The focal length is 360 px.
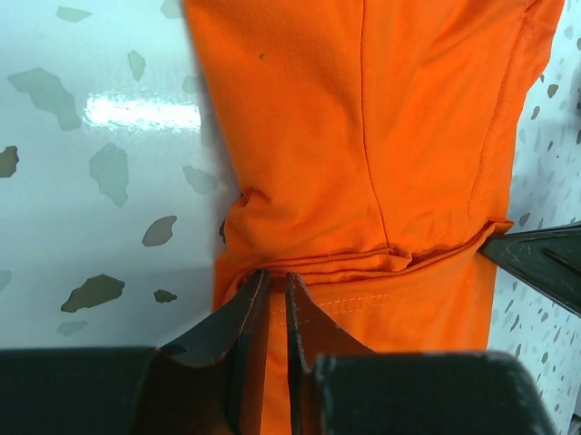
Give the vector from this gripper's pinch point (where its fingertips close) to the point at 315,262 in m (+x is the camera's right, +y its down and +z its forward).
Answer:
(0.017, -0.006, 0.007)

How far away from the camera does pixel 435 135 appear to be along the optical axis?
0.622 ft

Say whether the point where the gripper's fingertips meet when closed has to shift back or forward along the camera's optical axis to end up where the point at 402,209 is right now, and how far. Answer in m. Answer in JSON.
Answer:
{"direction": "forward", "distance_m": 0.033}

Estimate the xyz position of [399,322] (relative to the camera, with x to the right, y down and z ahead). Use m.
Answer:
(0.057, 0.056, 0.194)

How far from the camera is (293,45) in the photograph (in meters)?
0.127

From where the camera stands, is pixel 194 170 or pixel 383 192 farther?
pixel 383 192

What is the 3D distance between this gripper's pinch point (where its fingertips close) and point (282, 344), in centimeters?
3.0

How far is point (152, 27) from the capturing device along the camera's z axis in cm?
11.1

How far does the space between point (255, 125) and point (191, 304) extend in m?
0.074

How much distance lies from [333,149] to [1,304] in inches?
4.95

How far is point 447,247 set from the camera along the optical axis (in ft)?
0.698

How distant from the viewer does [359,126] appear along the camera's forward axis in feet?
0.499

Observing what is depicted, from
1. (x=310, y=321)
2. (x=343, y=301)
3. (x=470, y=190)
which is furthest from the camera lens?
(x=470, y=190)

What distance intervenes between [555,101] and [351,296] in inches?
10.23

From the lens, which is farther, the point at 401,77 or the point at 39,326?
the point at 401,77

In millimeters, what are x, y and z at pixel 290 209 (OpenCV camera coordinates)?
(-2, -4, 139)

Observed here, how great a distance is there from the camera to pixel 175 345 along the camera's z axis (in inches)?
3.01

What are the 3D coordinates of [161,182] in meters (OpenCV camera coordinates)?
(-0.047, -0.013, 0.123)

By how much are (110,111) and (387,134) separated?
11.7 cm

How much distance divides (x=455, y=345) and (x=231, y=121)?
0.217 metres

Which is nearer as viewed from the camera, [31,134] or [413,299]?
[31,134]

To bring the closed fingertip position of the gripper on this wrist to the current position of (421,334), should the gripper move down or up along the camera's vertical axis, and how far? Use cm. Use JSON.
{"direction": "down", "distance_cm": 4.4}

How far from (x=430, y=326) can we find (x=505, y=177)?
4.59 inches

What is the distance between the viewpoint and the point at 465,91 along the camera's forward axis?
0.649ft

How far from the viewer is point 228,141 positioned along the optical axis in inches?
5.10

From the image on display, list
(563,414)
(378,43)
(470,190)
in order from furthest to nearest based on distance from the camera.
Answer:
1. (470,190)
2. (378,43)
3. (563,414)

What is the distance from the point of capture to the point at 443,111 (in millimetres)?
190
